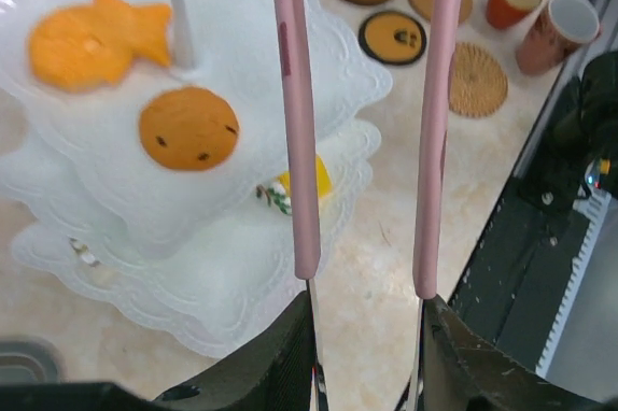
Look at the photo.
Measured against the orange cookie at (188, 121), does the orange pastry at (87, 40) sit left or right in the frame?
Left

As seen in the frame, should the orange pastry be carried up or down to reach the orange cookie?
Down

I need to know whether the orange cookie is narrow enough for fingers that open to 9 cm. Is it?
Yes

